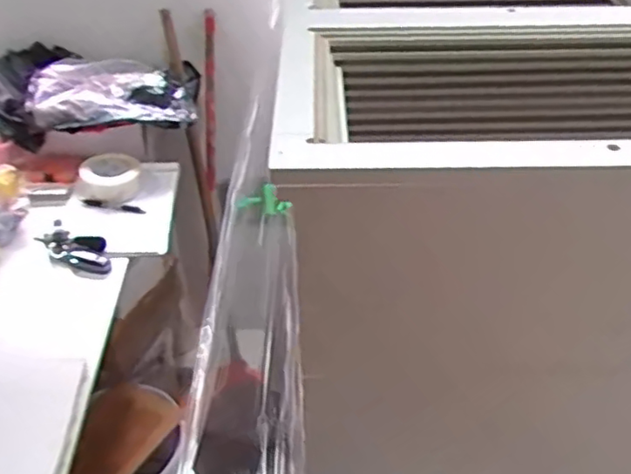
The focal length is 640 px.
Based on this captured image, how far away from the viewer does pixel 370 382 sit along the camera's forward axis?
2.221 feet

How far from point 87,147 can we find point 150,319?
46.4 centimetres

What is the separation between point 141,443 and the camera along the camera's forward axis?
1388 millimetres

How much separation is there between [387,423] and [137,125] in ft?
3.194

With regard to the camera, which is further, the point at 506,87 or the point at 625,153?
the point at 506,87

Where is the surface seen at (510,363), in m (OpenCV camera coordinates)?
(0.202, 0.131, 0.660)

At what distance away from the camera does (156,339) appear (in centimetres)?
165.8

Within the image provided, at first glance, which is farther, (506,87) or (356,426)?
(356,426)

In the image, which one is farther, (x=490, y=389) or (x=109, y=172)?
(x=109, y=172)

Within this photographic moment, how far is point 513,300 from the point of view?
0.623 meters

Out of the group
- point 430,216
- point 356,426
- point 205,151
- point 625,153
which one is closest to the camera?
point 625,153

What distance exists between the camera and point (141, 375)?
5.374 feet

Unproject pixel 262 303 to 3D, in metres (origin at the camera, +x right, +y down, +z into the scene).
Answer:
(-0.054, 0.068, 0.654)

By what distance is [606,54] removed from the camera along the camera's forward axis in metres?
0.602

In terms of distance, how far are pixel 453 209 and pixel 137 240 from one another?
85.5 cm

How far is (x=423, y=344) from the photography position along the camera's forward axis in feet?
2.146

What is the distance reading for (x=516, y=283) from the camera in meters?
0.613

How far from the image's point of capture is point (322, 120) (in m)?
0.438

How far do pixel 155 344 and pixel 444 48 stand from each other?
1.269 metres

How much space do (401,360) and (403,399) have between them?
0.164 feet

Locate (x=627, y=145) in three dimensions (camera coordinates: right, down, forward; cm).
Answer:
(19.8, -5.8, 40.4)

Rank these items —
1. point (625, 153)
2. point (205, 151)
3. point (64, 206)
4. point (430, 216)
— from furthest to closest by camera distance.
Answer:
point (205, 151) → point (64, 206) → point (430, 216) → point (625, 153)

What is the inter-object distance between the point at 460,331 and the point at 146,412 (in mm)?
980
